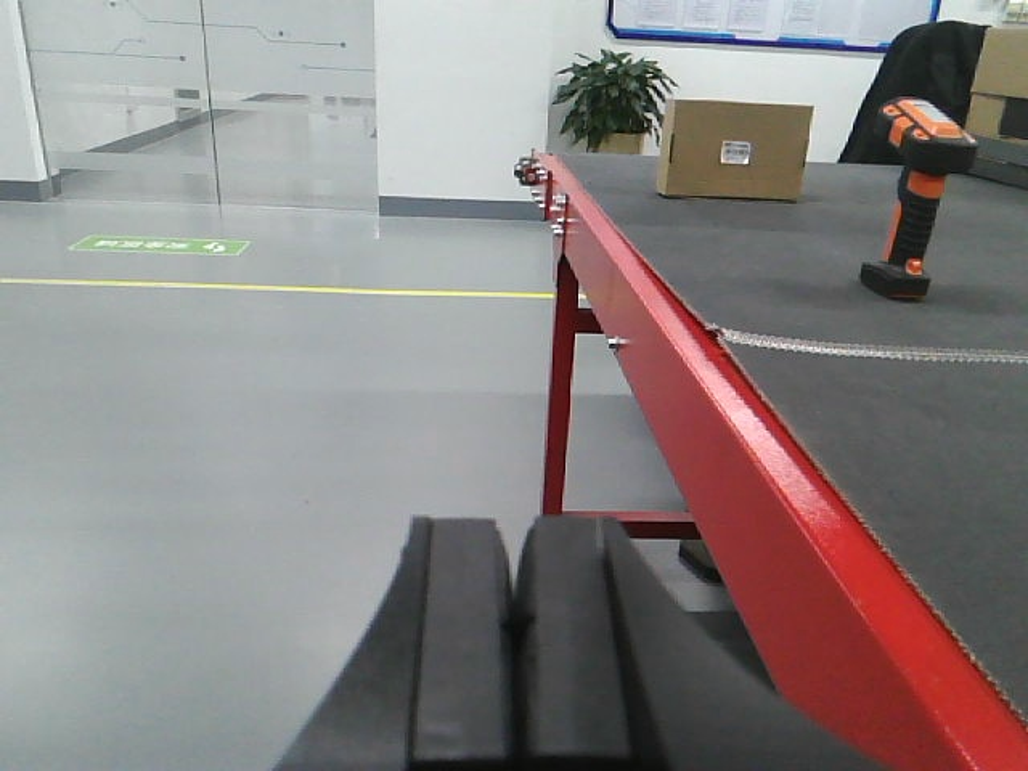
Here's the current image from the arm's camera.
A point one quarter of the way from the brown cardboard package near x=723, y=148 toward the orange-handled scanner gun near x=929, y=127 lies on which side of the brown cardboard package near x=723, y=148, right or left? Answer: right
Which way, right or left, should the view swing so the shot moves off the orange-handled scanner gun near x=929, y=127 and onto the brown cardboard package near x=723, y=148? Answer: left
